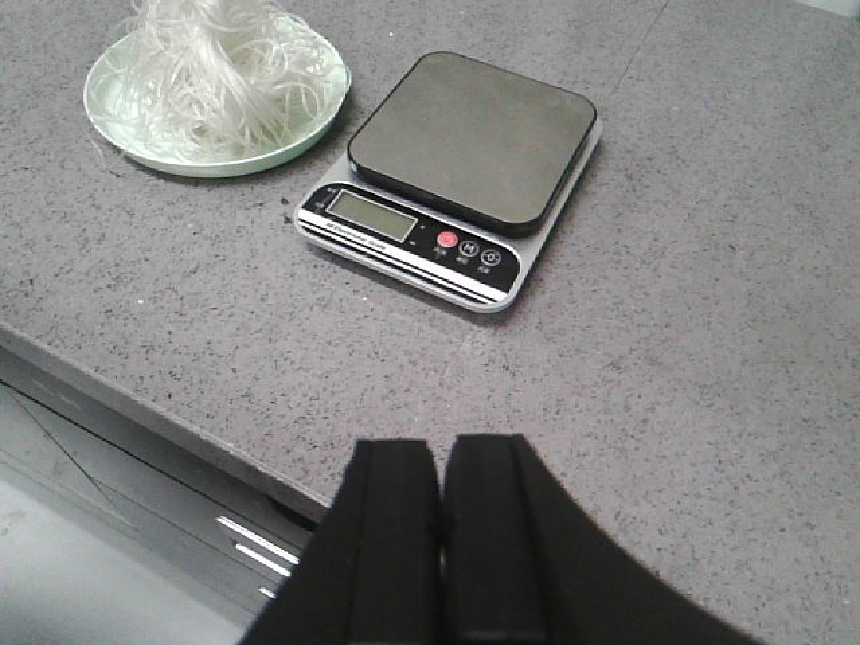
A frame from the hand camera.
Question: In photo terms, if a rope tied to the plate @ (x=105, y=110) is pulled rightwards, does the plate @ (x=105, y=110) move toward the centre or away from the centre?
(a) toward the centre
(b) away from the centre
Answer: a

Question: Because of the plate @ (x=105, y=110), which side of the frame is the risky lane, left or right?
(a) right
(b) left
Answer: b

